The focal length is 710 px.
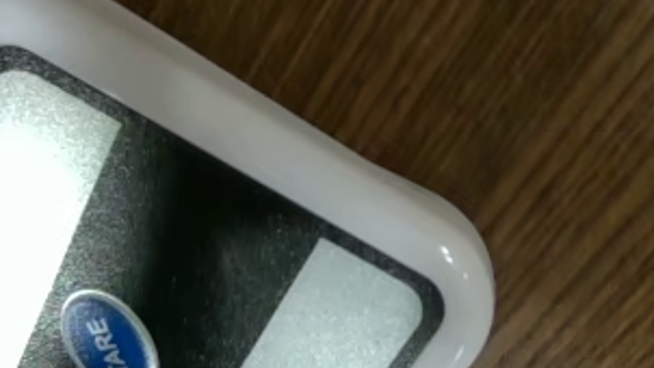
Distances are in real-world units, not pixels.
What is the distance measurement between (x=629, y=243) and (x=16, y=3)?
0.073m

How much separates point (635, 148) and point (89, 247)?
0.064 metres

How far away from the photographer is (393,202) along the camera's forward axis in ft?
0.246

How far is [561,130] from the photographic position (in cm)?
8.3

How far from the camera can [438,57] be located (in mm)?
85

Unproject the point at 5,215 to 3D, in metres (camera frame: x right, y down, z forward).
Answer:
(-0.035, 0.004, 0.082)

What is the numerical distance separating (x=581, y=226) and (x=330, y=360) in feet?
0.115

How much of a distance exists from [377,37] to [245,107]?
0.068 ft

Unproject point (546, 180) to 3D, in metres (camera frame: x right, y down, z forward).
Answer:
(0.027, 0.000, 0.084)

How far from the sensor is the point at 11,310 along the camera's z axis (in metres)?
0.086

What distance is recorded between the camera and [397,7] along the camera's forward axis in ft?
0.277

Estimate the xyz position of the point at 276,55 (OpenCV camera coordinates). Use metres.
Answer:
(-0.006, -0.016, 0.090)

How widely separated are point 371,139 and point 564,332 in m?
0.036

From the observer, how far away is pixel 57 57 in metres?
0.075

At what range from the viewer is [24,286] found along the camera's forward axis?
0.276ft

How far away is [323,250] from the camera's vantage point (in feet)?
0.249

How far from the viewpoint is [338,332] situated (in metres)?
0.078
